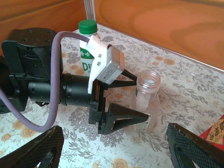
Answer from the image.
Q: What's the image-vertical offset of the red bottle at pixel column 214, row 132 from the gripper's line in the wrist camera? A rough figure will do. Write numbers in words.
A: Eleven centimetres down.
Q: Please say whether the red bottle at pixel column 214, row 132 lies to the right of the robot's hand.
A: Yes.
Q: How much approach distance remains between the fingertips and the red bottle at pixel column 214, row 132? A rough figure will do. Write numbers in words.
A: Ten centimetres.
